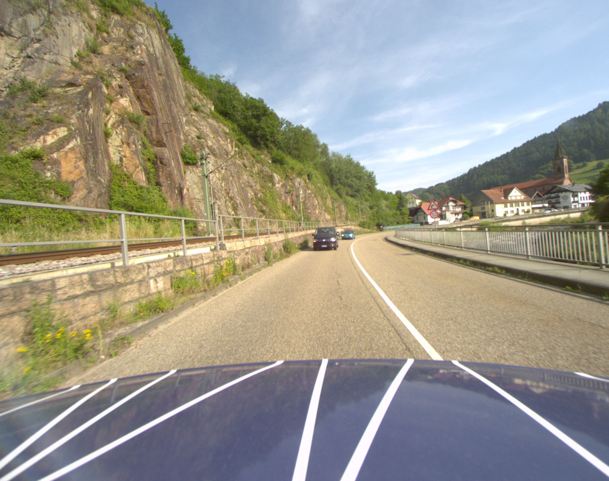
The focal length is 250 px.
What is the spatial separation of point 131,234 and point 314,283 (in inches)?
533

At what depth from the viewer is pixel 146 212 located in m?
18.4

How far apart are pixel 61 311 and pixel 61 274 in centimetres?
240

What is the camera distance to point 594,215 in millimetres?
43882

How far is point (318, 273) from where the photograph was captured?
33.2 ft

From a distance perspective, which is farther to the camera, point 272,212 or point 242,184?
point 272,212

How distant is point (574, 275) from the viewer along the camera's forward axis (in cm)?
577

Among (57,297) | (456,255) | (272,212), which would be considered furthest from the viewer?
(272,212)

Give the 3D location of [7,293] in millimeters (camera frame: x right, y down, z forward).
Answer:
(-4038, 720, 3865)

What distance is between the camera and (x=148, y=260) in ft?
24.1

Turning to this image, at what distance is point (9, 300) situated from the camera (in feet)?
11.1

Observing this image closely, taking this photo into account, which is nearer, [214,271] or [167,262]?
[167,262]

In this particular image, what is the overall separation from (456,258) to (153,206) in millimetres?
19279

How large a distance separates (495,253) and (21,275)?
47.0 ft

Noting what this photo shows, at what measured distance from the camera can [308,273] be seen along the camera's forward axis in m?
10.4

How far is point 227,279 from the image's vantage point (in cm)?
810

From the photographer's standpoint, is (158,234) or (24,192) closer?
(24,192)

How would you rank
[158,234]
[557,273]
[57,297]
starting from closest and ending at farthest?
1. [57,297]
2. [557,273]
3. [158,234]

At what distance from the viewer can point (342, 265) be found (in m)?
10.9

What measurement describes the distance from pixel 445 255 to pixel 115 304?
1223 cm

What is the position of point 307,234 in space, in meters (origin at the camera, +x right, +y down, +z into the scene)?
(0.43, -0.67, 27.80)

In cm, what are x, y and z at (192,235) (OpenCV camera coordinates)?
(-923, -42, 2202)

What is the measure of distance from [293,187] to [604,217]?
51.8 meters
